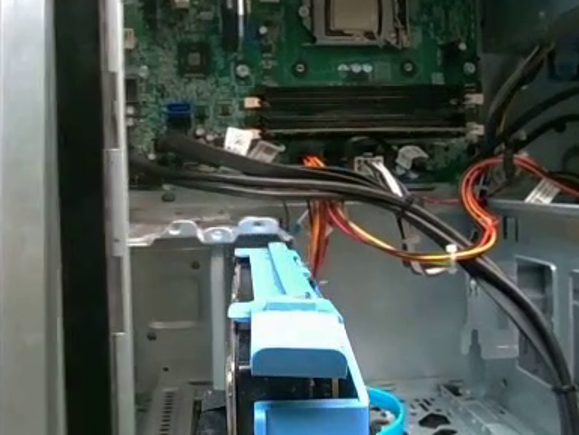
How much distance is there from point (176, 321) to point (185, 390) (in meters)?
0.046

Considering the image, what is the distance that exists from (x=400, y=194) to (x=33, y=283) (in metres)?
0.251

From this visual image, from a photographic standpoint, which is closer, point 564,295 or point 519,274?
point 564,295

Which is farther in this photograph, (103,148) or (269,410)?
(103,148)

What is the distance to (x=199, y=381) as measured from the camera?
41.4 centimetres

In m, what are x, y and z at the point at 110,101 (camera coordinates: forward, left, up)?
(0.233, 0.072, 0.047)

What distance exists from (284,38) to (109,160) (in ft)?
0.653

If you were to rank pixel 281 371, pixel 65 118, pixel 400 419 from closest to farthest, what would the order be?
1. pixel 281 371
2. pixel 65 118
3. pixel 400 419

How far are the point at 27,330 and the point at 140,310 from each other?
0.078 m

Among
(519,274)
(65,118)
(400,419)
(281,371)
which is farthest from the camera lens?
(519,274)

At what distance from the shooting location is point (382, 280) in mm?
433

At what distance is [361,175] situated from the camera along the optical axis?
1.150 ft

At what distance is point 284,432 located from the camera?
11.0 cm

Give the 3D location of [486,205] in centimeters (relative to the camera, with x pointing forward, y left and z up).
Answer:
(40.3, -13.0, 0.8)

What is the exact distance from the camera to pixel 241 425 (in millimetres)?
117

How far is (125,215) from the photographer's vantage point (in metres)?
0.244

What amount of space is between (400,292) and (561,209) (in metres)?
0.144

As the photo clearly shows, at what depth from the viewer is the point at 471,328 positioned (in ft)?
1.245

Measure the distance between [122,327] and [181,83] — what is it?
0.195m

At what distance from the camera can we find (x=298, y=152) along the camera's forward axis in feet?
1.268

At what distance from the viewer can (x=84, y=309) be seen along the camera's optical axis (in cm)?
23.4

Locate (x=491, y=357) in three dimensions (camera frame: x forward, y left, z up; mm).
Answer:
(383, -125, -86)

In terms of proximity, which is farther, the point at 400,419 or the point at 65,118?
the point at 400,419
